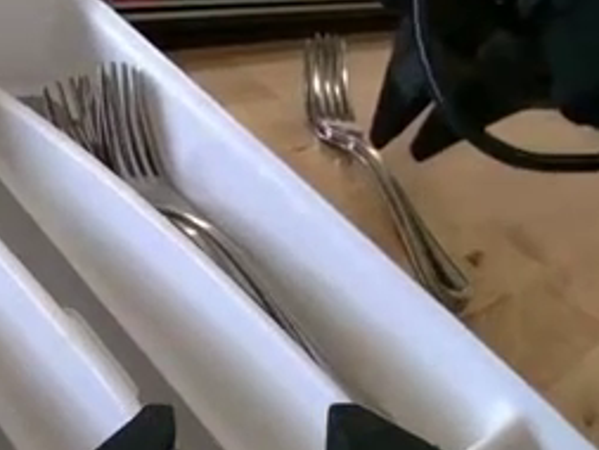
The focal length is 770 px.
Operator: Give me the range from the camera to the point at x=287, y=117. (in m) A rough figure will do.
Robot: 0.47
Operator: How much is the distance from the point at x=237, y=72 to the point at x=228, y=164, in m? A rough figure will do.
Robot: 0.20
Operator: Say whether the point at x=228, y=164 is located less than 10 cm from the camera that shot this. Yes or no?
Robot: No
